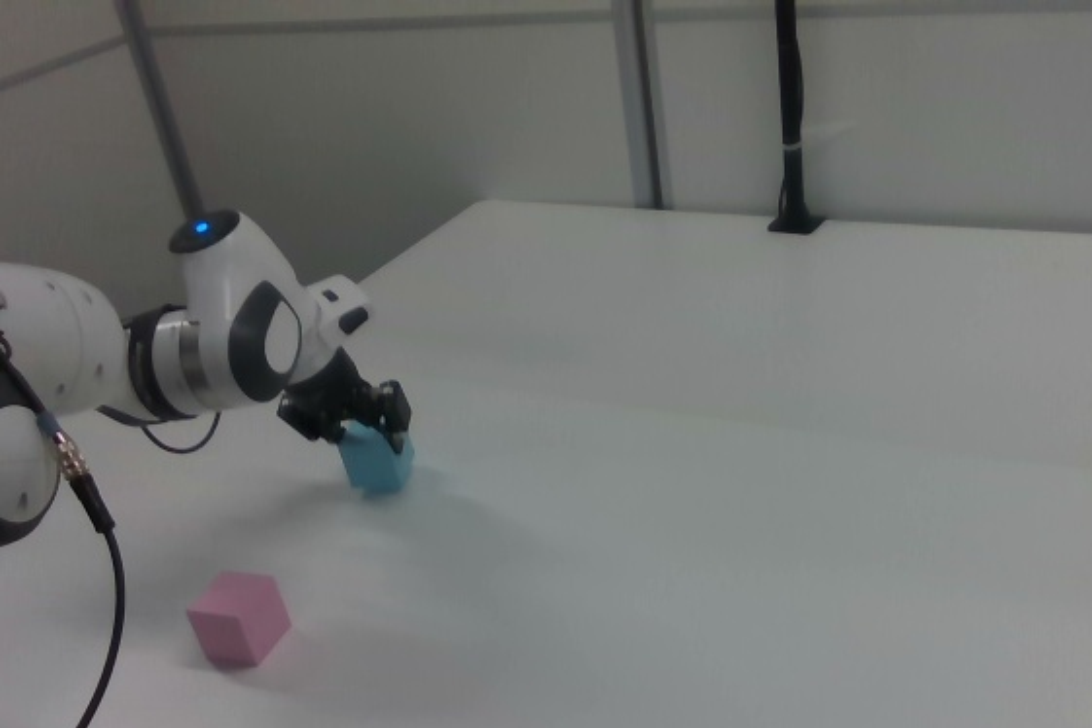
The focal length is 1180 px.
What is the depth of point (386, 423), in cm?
129.7
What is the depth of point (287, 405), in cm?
128.2
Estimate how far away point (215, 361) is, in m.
1.029
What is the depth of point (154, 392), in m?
1.052
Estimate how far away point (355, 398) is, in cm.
124.9
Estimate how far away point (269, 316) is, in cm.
105.5
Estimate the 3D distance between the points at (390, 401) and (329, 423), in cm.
8.3
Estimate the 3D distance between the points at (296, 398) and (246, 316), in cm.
18.2
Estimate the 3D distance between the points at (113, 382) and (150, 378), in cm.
19.4
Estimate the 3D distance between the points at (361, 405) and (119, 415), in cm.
25.9
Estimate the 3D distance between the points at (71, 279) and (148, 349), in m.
0.212
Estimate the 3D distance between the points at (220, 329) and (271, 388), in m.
0.069
